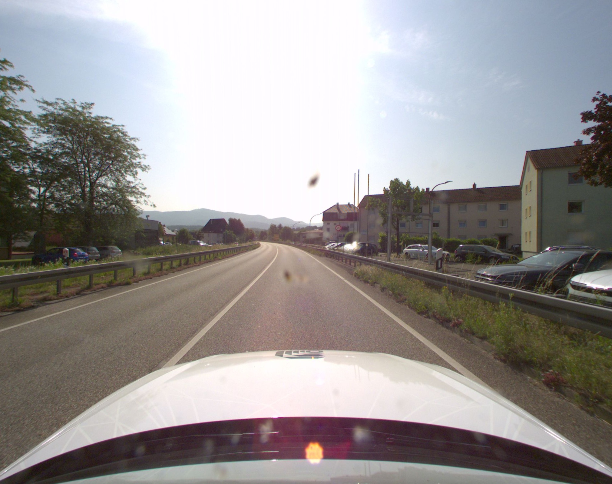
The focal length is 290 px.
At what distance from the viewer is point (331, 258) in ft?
83.3

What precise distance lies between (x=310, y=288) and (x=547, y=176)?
29762mm

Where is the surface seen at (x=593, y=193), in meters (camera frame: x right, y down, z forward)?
(24.82, -4.11, 26.40)

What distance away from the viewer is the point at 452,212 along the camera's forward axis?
51.4 meters

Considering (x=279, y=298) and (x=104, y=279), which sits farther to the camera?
(x=104, y=279)

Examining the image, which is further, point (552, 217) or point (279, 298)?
point (552, 217)

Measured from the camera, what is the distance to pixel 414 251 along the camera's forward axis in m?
27.2

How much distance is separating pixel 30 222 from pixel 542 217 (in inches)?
1813

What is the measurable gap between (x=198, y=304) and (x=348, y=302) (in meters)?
3.68

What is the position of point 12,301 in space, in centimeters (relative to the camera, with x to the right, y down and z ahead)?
(-712, 142, 685)

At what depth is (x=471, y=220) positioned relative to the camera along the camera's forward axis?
164 feet

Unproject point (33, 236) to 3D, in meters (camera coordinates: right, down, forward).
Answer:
(-25.93, -0.48, 26.91)

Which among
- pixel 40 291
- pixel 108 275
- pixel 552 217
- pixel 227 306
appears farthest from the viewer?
pixel 552 217

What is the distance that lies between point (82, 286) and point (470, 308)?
1108 centimetres

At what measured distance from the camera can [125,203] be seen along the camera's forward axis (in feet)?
108

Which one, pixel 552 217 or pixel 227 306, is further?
pixel 552 217

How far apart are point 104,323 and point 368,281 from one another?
7.75 m

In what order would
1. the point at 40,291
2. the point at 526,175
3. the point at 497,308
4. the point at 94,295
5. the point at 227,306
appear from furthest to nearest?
1. the point at 526,175
2. the point at 40,291
3. the point at 94,295
4. the point at 227,306
5. the point at 497,308

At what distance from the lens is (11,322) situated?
5.70m

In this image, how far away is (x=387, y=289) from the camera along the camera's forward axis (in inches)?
326

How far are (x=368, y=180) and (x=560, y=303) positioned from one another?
26.5 m

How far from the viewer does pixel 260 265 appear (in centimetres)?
1824

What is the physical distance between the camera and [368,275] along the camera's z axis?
1077 cm
